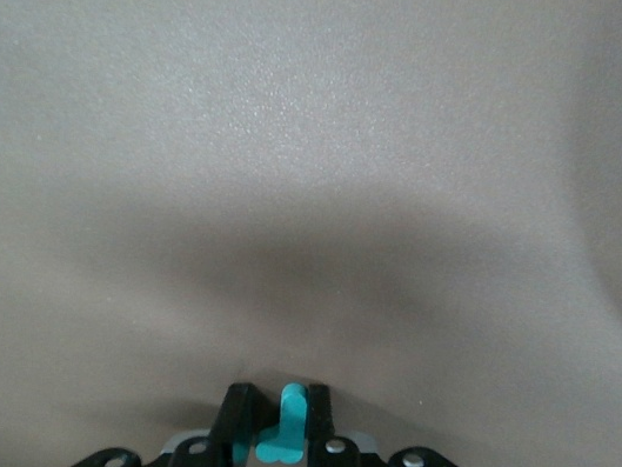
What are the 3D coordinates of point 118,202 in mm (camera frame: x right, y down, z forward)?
(-63, -10, 149)

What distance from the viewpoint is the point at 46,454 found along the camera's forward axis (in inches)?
6.23

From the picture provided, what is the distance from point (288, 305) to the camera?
6.02 inches

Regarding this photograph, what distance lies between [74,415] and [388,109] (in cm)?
14.9

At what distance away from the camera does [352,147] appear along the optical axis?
14.7 centimetres

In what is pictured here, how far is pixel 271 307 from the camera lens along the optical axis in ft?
0.502

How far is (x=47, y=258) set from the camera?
15.0 cm

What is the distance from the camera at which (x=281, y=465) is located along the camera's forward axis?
15.9 centimetres

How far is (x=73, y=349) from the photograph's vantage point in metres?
0.154

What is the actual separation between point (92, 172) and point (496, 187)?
132mm

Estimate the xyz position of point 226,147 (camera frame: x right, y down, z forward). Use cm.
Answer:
(-2.7, -2.8, 14.7)

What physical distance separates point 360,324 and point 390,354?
0.015 meters

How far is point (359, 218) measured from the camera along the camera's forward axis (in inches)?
5.89

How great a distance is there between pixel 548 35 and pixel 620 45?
2.3 centimetres

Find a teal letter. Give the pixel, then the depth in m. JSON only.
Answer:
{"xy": [285, 425], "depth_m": 0.148}

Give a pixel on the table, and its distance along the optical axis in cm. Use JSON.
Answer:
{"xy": [305, 127], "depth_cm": 14.6}
